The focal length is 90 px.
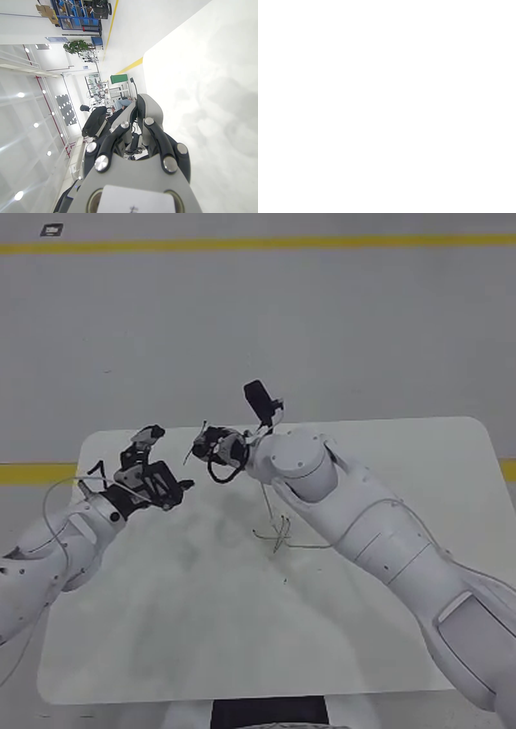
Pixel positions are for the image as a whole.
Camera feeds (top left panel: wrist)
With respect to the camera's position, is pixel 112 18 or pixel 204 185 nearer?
pixel 204 185

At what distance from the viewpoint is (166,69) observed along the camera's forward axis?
0.325 m

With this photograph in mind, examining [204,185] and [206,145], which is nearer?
[206,145]

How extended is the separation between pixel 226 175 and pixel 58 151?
21.933ft

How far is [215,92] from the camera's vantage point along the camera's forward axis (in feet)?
0.667

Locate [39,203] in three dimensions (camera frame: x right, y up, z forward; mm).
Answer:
(-3527, -3781, 3188)

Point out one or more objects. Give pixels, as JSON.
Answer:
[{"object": "zip tie", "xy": [135, 88]}]

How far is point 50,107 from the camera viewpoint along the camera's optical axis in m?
5.251

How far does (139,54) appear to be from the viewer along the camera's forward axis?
175.9 centimetres

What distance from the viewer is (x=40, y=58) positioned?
4.808 m

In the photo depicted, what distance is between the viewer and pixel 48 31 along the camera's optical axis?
346.1 cm

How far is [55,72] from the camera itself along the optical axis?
17.105ft

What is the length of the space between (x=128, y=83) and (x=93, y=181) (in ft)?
8.885

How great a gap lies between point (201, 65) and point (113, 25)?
11.515ft

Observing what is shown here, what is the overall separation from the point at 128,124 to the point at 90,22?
5.228 meters

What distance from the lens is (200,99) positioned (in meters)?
0.238

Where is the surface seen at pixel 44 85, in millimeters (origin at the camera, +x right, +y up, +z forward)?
(-5271, 812, 5153)

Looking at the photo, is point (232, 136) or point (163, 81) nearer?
point (232, 136)
